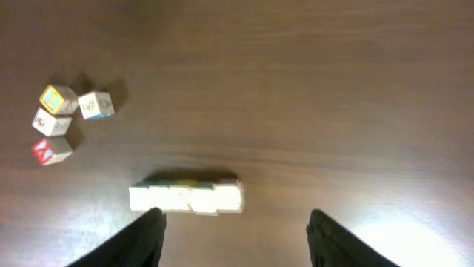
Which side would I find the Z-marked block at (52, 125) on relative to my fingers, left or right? left
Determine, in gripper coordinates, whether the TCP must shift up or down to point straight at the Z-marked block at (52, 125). down
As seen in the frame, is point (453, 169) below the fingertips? no
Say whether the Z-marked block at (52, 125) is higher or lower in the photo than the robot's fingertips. higher
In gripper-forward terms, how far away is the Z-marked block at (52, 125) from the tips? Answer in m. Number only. 0.231
